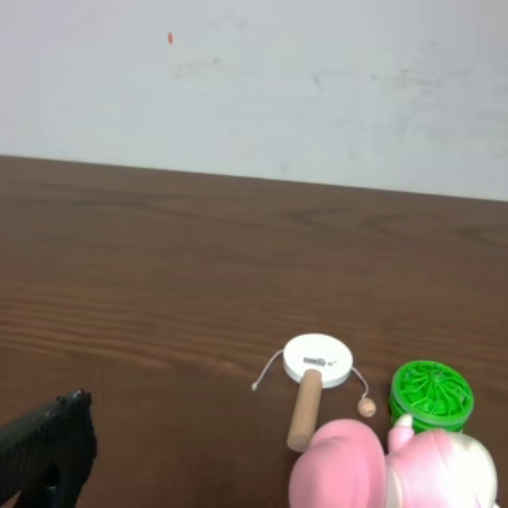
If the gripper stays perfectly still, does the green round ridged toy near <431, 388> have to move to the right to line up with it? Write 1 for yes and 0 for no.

0

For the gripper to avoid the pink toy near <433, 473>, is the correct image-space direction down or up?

Up.

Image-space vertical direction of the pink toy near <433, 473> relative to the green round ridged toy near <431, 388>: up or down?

Down.

